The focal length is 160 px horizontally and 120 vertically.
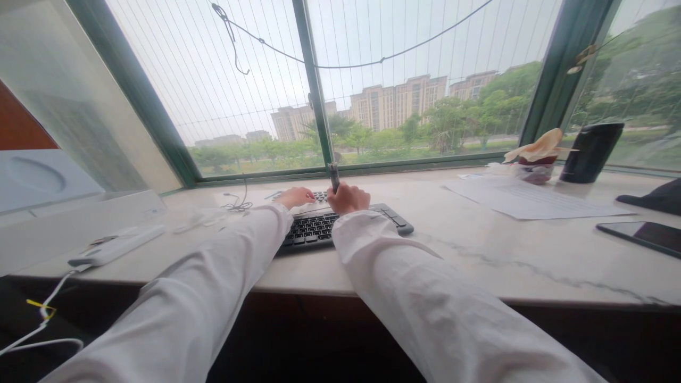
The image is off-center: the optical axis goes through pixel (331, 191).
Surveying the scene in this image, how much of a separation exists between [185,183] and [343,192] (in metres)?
1.237

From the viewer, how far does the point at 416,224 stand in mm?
345

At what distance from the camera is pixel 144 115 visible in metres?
0.873

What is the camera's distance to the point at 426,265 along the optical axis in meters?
0.181

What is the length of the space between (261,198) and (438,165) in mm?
847

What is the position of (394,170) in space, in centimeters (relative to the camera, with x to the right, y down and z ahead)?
(33.2, -14.3, 86.5)

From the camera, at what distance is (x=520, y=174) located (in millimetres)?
534

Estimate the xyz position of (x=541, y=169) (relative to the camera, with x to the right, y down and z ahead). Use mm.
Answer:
(626, -83, 488)

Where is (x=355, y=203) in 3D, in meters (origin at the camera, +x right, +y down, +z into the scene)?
(0.048, 0.034, 0.341)

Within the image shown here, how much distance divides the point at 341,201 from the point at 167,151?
1217 mm

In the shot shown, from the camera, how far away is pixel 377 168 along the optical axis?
0.888 metres

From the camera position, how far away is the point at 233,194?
2.740 feet

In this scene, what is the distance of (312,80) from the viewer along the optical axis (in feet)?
2.304

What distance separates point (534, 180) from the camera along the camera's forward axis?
51.1cm

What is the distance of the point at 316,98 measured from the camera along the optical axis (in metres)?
0.725

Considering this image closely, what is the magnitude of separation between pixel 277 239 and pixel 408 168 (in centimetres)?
79.4
